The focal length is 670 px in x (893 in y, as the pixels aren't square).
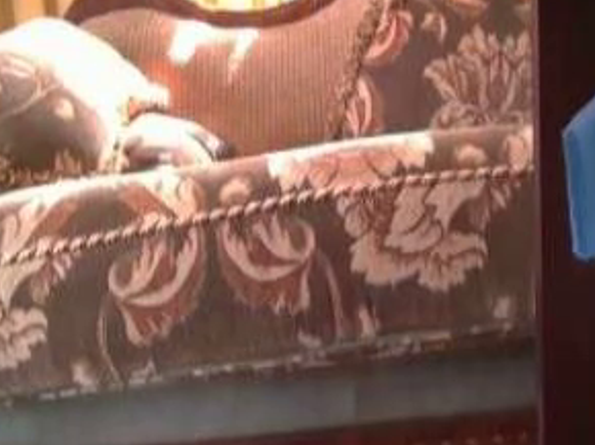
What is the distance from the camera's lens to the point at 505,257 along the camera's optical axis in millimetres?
870

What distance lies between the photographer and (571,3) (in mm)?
566

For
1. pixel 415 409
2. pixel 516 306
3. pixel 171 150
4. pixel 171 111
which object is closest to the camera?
pixel 516 306

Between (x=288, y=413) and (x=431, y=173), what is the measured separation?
344mm

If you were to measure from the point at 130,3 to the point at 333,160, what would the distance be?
1101 millimetres

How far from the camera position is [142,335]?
91.8 centimetres

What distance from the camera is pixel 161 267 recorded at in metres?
0.919

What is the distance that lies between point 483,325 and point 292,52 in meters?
1.004

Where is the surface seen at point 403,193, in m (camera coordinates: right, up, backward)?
(0.144, 0.029, -0.896)

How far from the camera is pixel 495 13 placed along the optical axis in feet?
4.808

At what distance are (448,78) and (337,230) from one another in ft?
2.136

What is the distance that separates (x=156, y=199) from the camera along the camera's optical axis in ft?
3.111

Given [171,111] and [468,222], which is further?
[171,111]

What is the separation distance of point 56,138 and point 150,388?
365mm

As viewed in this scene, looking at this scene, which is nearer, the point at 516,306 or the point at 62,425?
the point at 516,306

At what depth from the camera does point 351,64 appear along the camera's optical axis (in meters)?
1.513

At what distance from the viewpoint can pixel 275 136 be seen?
5.447ft

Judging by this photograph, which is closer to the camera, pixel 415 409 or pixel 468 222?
pixel 468 222

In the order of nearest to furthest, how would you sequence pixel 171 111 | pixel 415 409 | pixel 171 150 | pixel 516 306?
pixel 516 306 → pixel 415 409 → pixel 171 150 → pixel 171 111

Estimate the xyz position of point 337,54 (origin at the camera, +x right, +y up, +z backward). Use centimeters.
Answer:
(10.5, 31.4, -170.1)

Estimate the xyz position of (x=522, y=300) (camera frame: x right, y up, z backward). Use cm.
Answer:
(30.1, -7.8, -86.5)

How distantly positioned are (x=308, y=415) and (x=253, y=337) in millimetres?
158

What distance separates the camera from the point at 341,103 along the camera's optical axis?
59.96 inches
